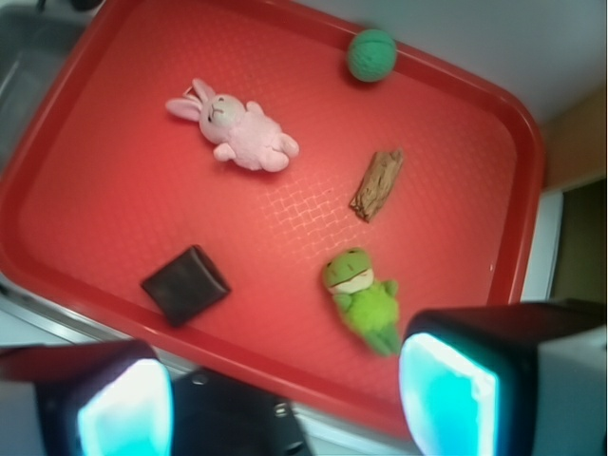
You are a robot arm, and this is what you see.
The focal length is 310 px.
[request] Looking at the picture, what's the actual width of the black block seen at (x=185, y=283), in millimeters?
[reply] Approximately 52 millimeters.
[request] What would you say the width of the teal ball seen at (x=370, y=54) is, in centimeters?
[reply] Approximately 4.4 centimeters.
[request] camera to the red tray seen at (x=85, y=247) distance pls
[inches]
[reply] Approximately 9.8 inches.
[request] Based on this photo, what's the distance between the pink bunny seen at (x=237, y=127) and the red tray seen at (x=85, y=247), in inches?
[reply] Approximately 6.2 inches.
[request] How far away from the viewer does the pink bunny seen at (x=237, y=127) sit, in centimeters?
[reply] Approximately 25.4 centimeters.
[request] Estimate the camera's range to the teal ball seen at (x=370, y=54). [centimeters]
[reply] Approximately 26.8 centimeters.
